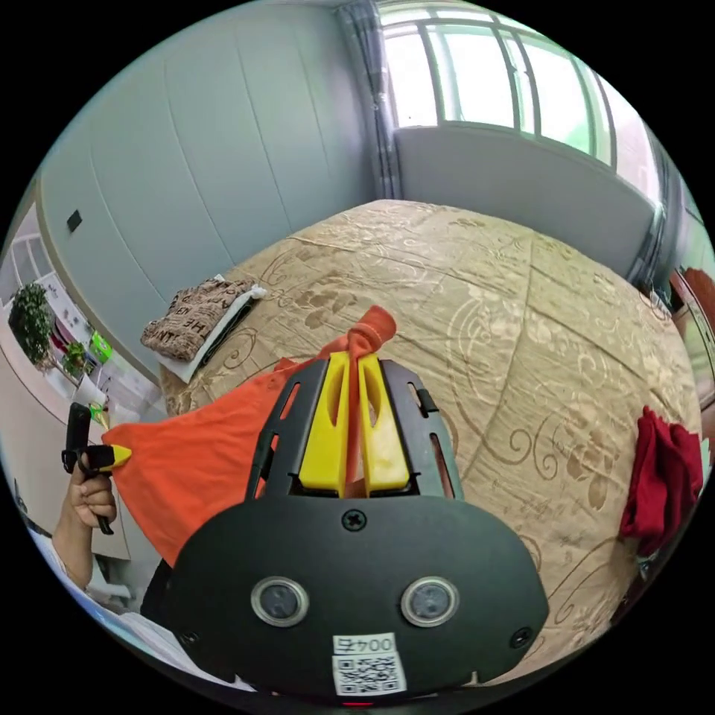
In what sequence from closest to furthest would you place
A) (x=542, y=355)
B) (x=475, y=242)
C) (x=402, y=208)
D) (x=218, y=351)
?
1. (x=542, y=355)
2. (x=218, y=351)
3. (x=475, y=242)
4. (x=402, y=208)

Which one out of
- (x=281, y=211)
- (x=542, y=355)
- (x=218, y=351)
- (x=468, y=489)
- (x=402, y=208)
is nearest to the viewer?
(x=468, y=489)

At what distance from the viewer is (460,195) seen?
1648mm

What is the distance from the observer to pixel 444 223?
3.483 feet

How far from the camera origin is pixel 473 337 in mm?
528

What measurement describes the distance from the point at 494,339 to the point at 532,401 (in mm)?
196

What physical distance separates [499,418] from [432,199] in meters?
2.621

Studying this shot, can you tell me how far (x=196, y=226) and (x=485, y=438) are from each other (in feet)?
7.355

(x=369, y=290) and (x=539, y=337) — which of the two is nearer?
(x=539, y=337)

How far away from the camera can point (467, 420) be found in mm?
403

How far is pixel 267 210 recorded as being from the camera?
1.589 metres

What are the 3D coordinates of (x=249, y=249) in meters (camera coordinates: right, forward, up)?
(-1.083, 1.684, 1.114)

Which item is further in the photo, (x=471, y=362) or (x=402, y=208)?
(x=402, y=208)

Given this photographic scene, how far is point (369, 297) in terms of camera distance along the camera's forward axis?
0.681m

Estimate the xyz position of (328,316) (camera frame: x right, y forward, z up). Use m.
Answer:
(-0.103, 0.658, 0.154)

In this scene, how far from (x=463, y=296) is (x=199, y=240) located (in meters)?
2.016

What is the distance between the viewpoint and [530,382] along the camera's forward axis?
42.3 cm

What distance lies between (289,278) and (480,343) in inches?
31.43

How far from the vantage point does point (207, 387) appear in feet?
1.796

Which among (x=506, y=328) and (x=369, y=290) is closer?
(x=506, y=328)

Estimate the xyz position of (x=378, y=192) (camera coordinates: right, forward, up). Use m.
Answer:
(0.245, 2.260, 2.325)

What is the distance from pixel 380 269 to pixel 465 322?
0.400 meters

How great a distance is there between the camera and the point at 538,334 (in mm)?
494
